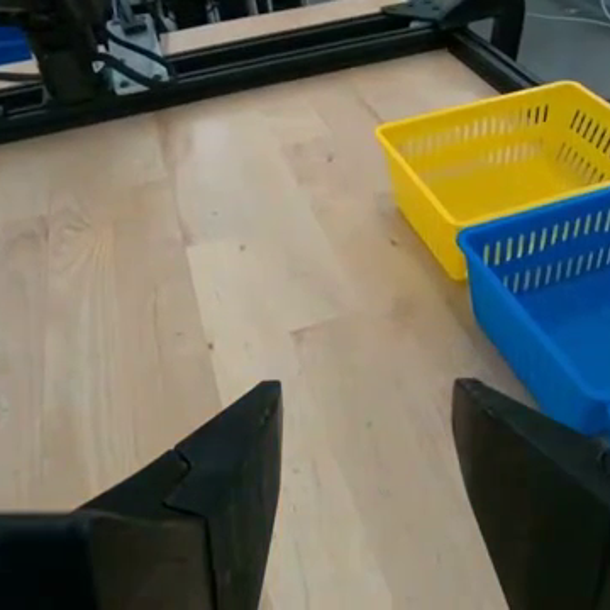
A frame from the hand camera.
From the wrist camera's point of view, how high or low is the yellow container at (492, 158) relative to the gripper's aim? up: 1.8 cm
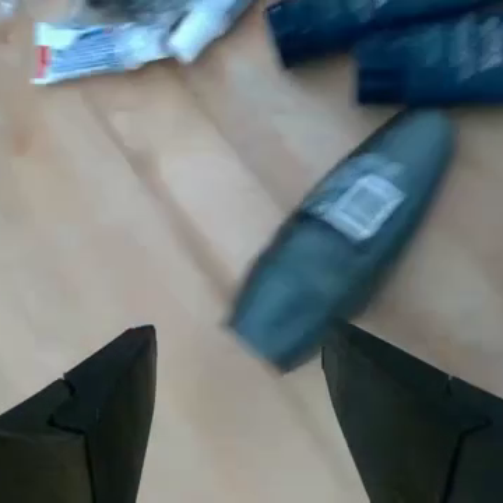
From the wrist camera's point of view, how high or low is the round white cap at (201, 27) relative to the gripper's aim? up: 8.5 cm
